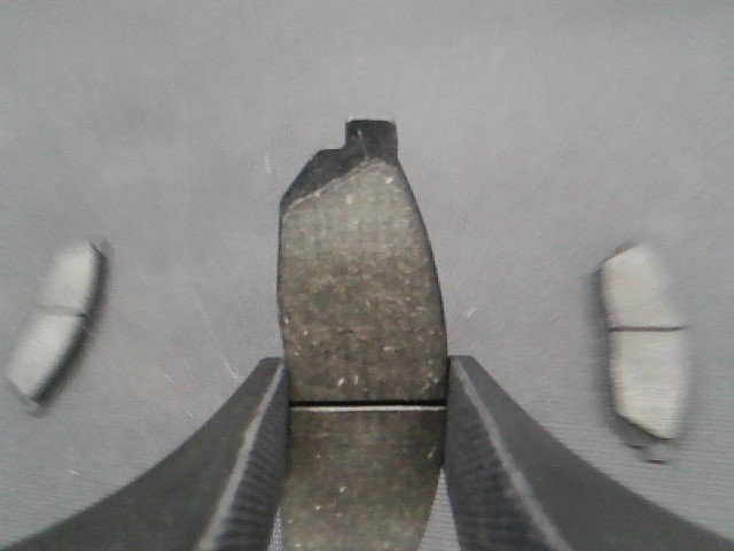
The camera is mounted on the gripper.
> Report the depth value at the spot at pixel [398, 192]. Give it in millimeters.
118mm
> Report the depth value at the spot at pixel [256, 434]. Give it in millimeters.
88mm
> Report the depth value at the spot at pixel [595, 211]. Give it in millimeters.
337mm
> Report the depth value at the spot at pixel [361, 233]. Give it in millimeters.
117mm
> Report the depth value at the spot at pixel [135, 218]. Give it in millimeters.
391mm
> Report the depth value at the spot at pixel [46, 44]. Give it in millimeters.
496mm
